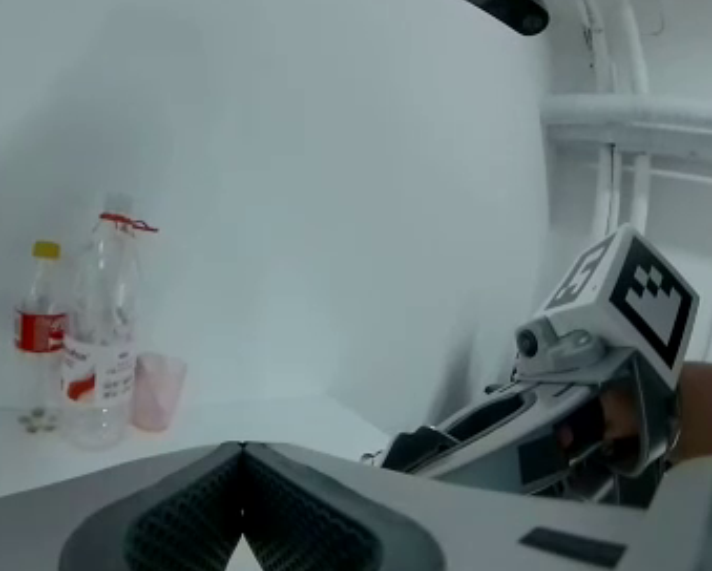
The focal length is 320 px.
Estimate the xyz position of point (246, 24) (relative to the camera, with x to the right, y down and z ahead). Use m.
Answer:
(-0.128, -0.386, 0.369)

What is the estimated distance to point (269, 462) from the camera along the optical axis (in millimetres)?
86

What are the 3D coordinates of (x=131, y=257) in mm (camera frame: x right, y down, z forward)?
(-253, -35, 299)

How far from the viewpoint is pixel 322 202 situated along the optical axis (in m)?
0.54

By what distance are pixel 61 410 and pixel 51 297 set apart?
5.59 inches

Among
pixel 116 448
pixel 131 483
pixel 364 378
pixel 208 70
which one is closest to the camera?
pixel 131 483

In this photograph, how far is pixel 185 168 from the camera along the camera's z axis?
0.36m

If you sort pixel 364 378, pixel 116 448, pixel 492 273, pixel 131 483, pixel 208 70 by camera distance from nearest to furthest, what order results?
pixel 131 483, pixel 116 448, pixel 208 70, pixel 364 378, pixel 492 273

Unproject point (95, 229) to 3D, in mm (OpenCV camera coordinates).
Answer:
(-270, -63, 257)

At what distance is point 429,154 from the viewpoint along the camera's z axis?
75.8 cm

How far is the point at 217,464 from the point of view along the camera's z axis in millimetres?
80

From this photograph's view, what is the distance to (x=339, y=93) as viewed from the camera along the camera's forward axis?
522 mm

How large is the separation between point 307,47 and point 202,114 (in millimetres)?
230

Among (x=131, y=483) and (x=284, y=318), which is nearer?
(x=131, y=483)

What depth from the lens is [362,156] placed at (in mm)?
592

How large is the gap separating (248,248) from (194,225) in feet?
0.31

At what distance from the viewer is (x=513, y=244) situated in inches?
52.81

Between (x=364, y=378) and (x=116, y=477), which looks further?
(x=364, y=378)

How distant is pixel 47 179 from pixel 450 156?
0.87 m

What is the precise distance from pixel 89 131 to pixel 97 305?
0.697 feet

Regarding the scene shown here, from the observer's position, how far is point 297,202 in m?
0.50

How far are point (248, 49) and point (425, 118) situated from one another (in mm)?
460

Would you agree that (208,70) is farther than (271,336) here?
No
